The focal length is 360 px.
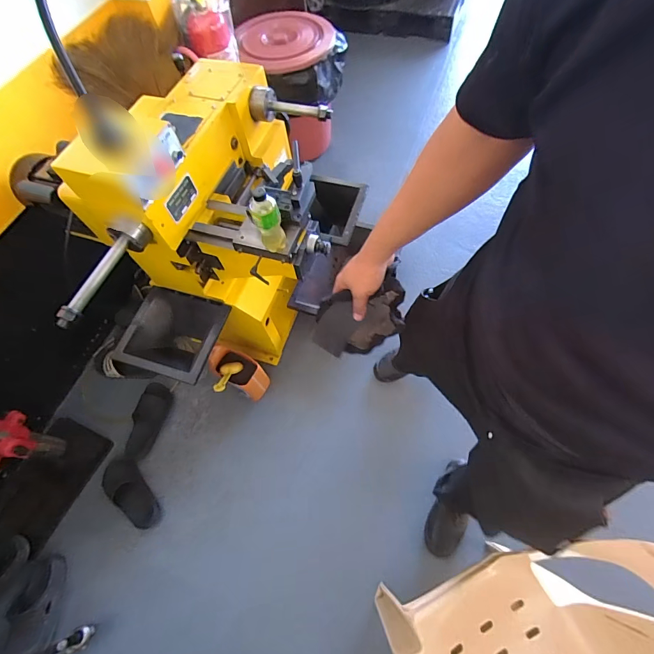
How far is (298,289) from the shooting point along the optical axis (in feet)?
4.836

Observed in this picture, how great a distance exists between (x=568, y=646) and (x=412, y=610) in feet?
0.975

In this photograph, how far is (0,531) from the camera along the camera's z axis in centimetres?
122.2

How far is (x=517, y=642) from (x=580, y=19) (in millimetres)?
972

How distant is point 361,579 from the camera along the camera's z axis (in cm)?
113.0

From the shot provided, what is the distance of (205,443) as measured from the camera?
134.0 centimetres

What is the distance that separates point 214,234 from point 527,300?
84.0 cm

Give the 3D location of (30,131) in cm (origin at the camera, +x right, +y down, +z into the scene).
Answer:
(-95.9, -63.6, 119.3)

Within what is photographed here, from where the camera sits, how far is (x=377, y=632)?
3.445 ft

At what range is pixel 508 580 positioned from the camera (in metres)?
0.735

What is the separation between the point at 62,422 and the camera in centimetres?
138.7

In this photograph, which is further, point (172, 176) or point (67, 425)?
point (67, 425)

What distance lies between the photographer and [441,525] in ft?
3.495

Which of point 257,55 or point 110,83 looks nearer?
point 110,83

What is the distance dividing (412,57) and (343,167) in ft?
3.559

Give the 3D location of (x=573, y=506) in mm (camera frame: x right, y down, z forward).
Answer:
(341, 247, 492)

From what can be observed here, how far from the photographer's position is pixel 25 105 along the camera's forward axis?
3.769 feet

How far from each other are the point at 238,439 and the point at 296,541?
387mm

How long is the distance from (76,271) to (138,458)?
0.669 metres

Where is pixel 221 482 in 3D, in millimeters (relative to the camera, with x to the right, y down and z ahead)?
(-362, 537, 1280)

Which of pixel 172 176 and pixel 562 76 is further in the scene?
pixel 172 176

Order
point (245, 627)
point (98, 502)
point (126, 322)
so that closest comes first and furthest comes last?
1. point (245, 627)
2. point (98, 502)
3. point (126, 322)

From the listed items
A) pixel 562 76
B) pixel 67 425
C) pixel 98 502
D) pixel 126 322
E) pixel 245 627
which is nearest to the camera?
pixel 562 76
